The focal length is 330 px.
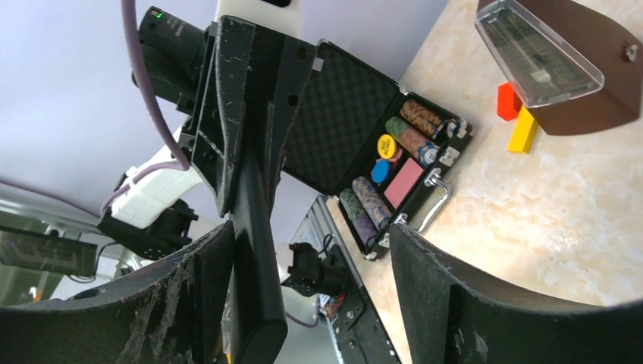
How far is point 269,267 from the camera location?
0.411 ft

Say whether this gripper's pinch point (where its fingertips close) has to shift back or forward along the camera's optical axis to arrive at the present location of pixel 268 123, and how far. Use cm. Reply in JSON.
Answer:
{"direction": "forward", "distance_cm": 4.9}

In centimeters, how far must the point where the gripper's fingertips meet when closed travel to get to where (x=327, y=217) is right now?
71.3

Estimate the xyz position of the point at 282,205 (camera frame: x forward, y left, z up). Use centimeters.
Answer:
(94.0, 11.2, -6.0)

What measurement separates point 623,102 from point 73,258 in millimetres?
1047

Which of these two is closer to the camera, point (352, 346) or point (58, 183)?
point (352, 346)

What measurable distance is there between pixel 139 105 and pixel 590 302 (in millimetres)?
847

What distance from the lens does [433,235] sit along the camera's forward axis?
1.760 ft

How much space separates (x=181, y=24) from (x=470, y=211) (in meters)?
0.441

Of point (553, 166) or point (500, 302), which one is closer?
point (500, 302)

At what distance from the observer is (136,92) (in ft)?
2.364

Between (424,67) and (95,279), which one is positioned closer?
(424,67)

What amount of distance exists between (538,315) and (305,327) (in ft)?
2.581

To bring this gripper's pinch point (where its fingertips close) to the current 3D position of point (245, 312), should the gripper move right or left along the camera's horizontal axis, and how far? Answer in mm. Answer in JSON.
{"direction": "left", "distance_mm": 23}

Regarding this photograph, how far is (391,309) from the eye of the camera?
0.560m

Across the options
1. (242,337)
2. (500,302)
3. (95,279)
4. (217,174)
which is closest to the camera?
(500,302)

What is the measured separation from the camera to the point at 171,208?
51.9cm

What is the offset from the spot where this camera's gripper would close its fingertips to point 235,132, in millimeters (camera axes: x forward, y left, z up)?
(36, 45, 50)

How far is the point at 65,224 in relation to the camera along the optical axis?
80.3 cm

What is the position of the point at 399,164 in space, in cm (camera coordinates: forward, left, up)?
(64.9, -15.5, 4.0)

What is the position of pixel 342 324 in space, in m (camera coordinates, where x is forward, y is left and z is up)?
(0.648, -0.041, -0.277)

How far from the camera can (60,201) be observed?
78.7 centimetres

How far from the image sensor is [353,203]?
699mm

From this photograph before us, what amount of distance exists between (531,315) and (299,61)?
7.70 inches

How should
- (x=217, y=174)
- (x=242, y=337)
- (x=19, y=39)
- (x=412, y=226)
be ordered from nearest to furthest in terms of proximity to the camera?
1. (x=242, y=337)
2. (x=217, y=174)
3. (x=412, y=226)
4. (x=19, y=39)

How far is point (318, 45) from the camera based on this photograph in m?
0.681

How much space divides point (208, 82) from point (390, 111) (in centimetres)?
54.5
